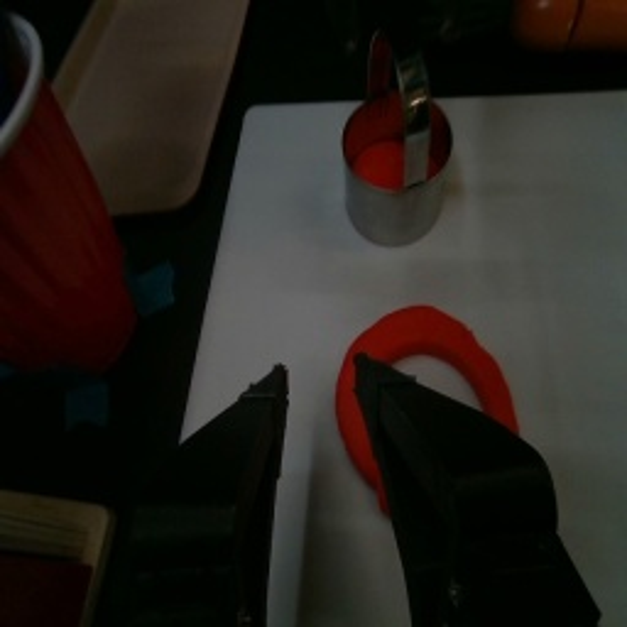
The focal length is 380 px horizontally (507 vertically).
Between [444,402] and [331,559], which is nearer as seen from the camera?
[444,402]

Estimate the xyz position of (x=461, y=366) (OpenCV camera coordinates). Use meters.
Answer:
(0.073, 0.019, 0.188)

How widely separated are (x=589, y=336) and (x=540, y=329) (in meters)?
0.023

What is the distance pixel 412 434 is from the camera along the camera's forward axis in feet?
0.299

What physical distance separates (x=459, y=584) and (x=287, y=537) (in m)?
0.115

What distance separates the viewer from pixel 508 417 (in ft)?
0.565

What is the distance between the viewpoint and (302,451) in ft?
0.615

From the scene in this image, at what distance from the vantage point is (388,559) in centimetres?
16.4

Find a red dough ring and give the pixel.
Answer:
[493,383]

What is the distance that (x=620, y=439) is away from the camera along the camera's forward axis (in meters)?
0.171

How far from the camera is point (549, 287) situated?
0.672 feet

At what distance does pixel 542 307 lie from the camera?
20.1cm

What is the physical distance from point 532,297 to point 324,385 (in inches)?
4.63

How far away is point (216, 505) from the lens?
0.071m

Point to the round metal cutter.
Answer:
(393, 180)

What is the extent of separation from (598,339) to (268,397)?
17.5cm

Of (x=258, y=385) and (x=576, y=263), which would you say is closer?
(x=258, y=385)

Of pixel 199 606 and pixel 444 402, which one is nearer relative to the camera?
pixel 199 606

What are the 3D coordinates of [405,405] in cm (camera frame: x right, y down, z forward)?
(2.4, 1.8, 10.1)
